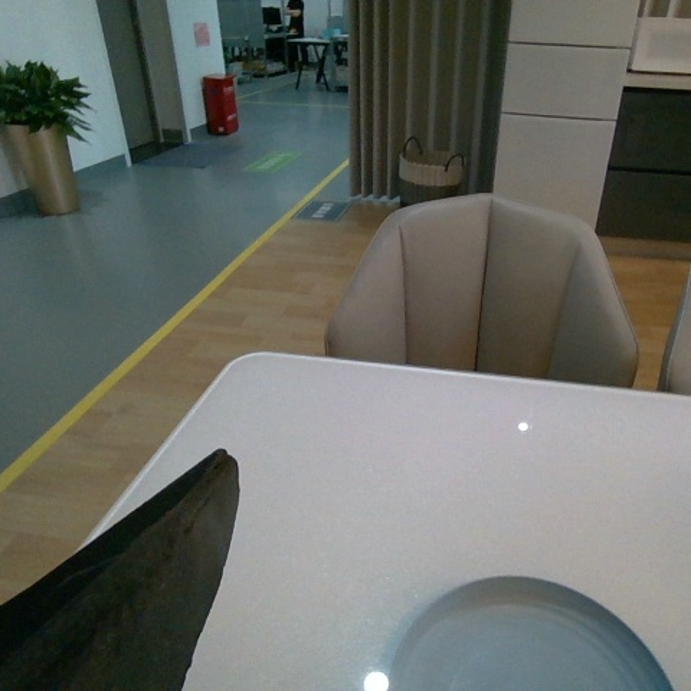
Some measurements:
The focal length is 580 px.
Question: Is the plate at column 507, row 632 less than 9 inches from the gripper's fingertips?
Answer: no

